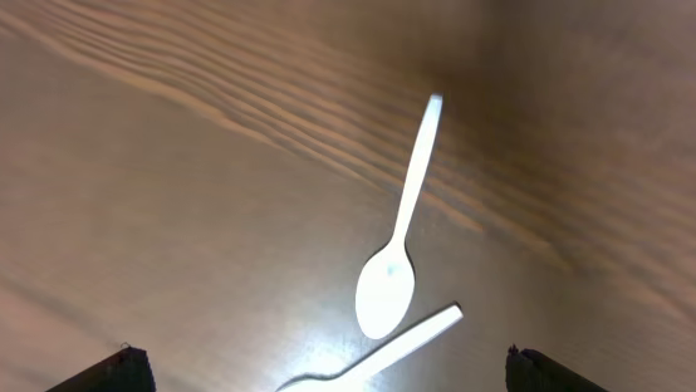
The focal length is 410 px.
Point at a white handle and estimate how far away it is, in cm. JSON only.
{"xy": [426, 136], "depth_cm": 27.7}
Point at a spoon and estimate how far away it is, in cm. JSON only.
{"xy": [385, 290], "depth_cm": 28.1}
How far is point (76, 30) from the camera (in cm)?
31.9
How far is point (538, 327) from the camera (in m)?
0.268
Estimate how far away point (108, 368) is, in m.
0.081
